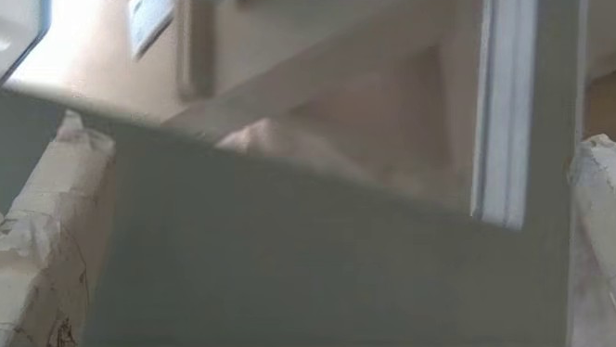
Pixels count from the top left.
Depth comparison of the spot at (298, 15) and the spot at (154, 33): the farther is the spot at (154, 33).
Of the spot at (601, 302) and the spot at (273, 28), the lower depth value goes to the spot at (273, 28).
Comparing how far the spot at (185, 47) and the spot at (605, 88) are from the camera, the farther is the spot at (605, 88).
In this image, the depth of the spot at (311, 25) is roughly 23.1 inches.
